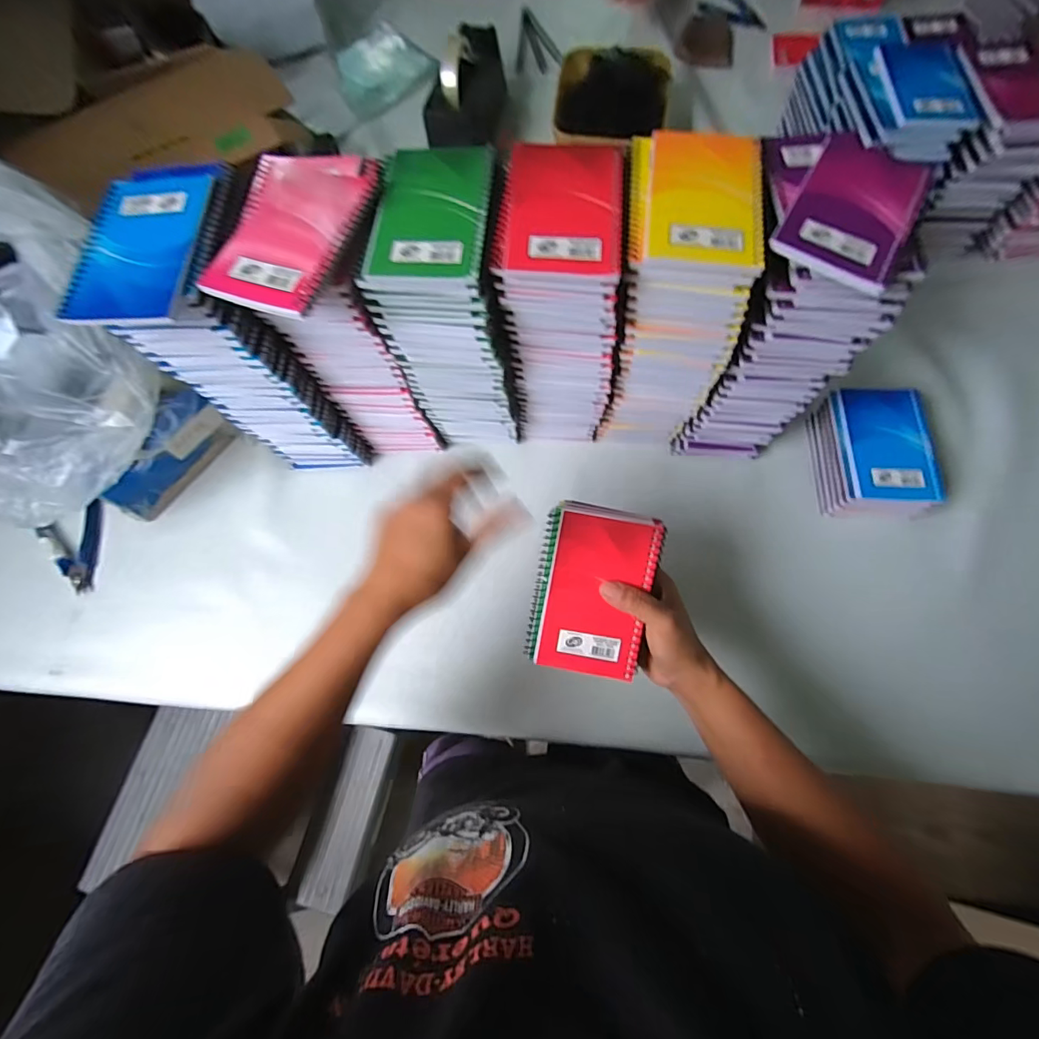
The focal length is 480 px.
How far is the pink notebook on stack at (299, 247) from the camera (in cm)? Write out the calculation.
Opposite edges: (334, 155), (255, 311)
Physical size ≈ 13.0 cm
Apparent size = √((334 - 255)² + (311 - 155)²) = 175 px
Depth = focal length · physical size / apparent size = 480 · 13.0 / 175 = 35.7 cm
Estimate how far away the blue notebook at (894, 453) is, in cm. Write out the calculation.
Opposite edges: (887, 389), (887, 503)
Physical size ≈ 12.0 cm
Apparent size = 503 - 389 = 114 px
Depth = focal length · physical size / apparent size = 480 · 12.0 / 114 = 50.5 cm
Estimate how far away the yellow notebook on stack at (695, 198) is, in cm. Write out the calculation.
Opposite edges: (731, 135), (731, 283)
Physical size ≈ 10.8 cm
Apparent size = 283 - 135 = 148 px
Depth = focal length · physical size / apparent size = 480 · 10.8 / 148 = 35.0 cm
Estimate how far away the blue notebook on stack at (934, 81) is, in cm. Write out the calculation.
Opposite edges: (875, 51), (978, 123)
Physical size ≈ 13.8 cm
Apparent size = √((978 - 875)² + (123 - 51)²) = 126 px
Depth = focal length · physical size / apparent size = 480 · 13.8 / 126 = 52.6 cm
